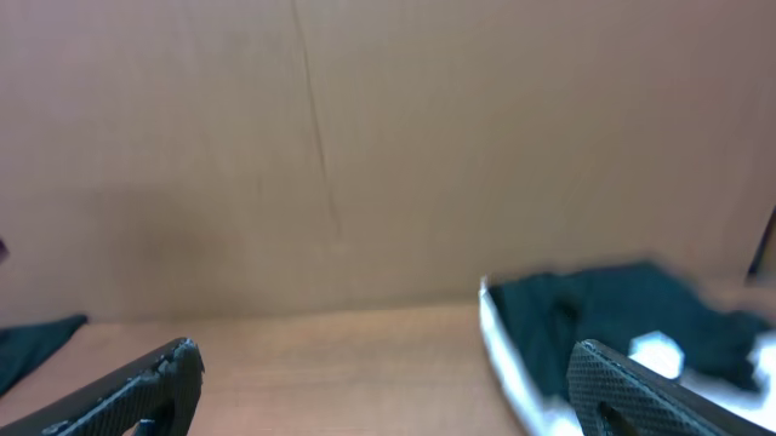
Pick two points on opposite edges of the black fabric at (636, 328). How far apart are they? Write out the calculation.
Real size ≈ 25.4 cm
Edges: (508, 334), (767, 323)
Size in the image = √((767 − 508)² + (334 − 323)²) = 259 px
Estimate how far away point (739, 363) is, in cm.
34.9
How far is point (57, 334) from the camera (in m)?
0.70
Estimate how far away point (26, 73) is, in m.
0.52
